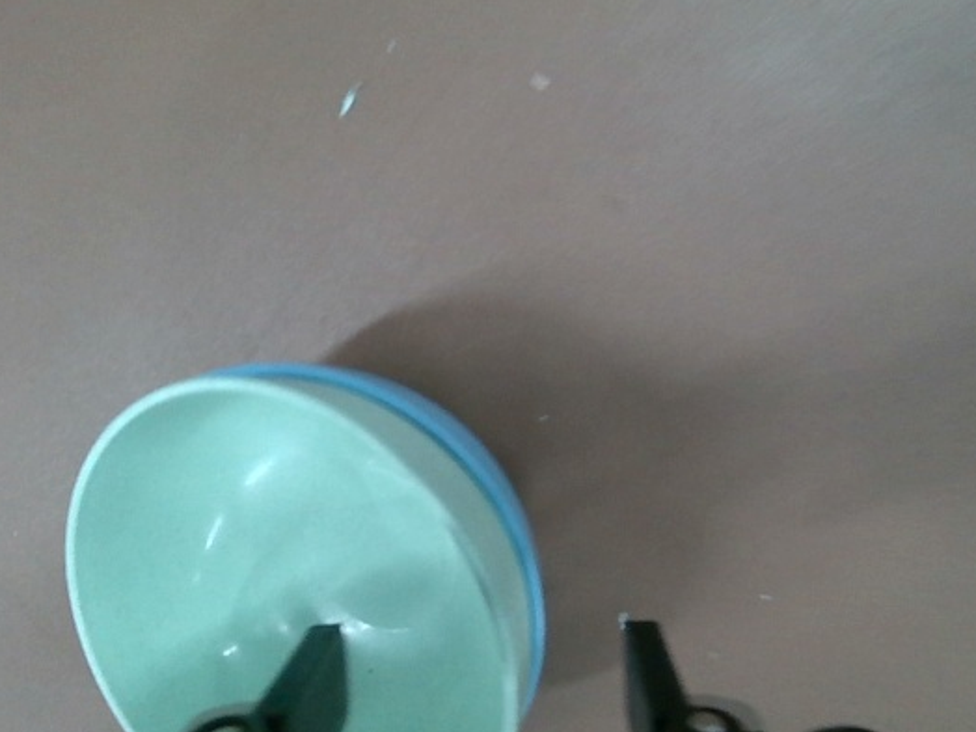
How far is the blue bowl at (513, 557) from where the picture was taken?
=> ~7 inches
